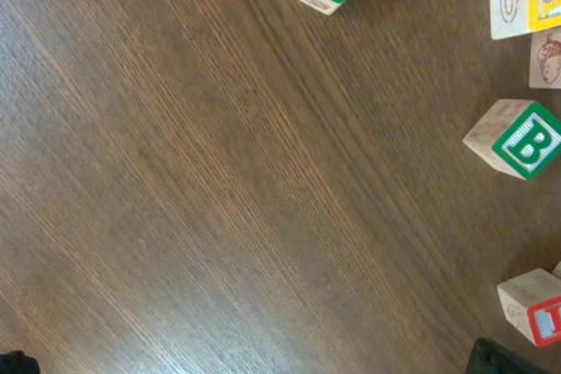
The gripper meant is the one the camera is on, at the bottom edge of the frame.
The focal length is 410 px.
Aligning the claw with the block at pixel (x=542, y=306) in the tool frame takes 18 centimeters to the right and 7 centimeters down.
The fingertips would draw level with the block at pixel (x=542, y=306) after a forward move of 12 centimeters.
